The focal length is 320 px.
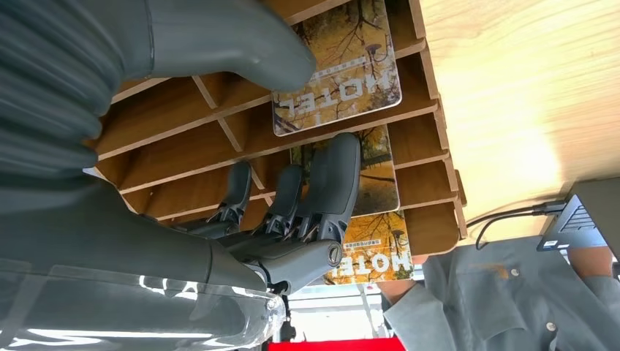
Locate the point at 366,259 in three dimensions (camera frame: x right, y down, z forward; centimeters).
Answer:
(3.5, 4.9, 19.3)

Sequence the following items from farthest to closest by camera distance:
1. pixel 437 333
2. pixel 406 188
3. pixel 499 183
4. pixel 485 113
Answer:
pixel 437 333 > pixel 499 183 > pixel 485 113 > pixel 406 188

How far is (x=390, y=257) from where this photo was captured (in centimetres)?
18.8

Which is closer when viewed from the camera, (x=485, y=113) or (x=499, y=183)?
(x=485, y=113)

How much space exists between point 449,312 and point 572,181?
336 millimetres

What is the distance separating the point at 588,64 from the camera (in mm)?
209

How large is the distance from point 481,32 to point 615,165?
24.5 centimetres

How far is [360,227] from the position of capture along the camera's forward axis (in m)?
0.20

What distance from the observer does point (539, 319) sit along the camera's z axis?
0.53 m

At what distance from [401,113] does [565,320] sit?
0.64 metres

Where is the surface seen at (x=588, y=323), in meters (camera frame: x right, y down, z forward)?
(0.487, 0.250, 0.543)

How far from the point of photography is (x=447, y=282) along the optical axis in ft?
1.98

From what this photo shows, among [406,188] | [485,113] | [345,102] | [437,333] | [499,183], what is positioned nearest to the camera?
[345,102]

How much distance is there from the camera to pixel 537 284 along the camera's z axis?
0.58 metres

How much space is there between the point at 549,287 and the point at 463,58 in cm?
58.8

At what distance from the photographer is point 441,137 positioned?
0.14 meters

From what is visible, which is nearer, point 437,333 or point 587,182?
point 587,182

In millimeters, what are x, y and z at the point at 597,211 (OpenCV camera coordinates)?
(289, 32, 311)

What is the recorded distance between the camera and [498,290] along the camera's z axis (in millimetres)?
566

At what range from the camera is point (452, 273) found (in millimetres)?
606

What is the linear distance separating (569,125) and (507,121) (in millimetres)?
54

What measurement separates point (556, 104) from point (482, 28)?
0.347ft
